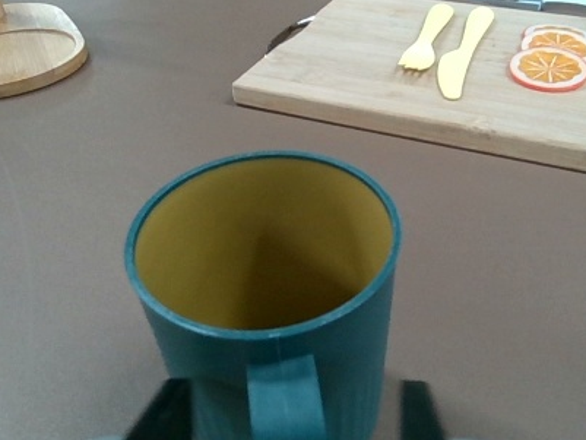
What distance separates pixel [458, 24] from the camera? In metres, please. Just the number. 0.495
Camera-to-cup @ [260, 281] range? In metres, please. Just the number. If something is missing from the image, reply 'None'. 0.237
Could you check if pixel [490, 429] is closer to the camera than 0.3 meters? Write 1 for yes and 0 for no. 1
